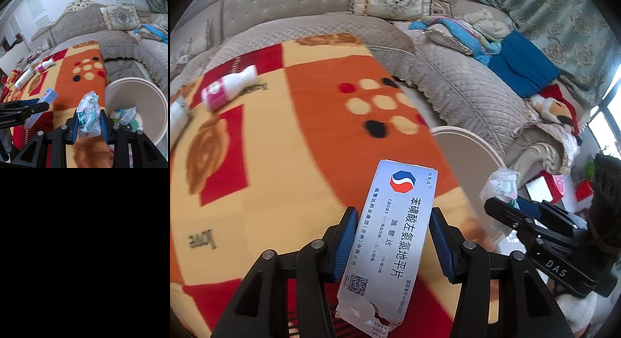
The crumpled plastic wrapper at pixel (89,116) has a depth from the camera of 3.6 inches.
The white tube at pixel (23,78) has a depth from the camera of 15.9 inches.
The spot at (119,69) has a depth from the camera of 36.8 inches.
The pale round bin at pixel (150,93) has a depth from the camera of 8.8 inches.
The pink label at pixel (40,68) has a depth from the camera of 15.8 inches.
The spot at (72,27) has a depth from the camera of 49.1 inches.
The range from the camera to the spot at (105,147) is 4.1 inches.
